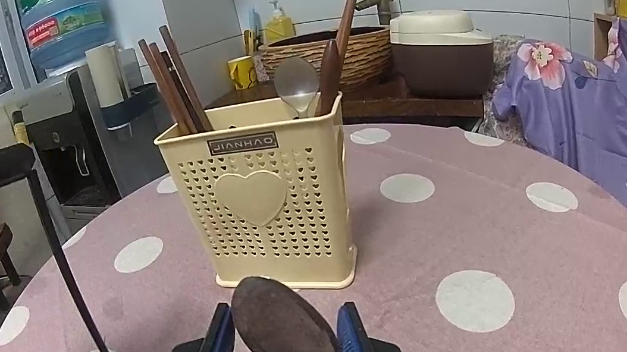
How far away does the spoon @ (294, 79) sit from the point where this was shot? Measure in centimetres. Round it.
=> Around 28 cm.
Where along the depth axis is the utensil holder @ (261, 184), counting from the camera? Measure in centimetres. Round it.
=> Around 27 cm.
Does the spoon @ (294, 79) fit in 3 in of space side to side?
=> yes
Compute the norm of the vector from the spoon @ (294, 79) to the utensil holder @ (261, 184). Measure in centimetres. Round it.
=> About 9 cm apart.
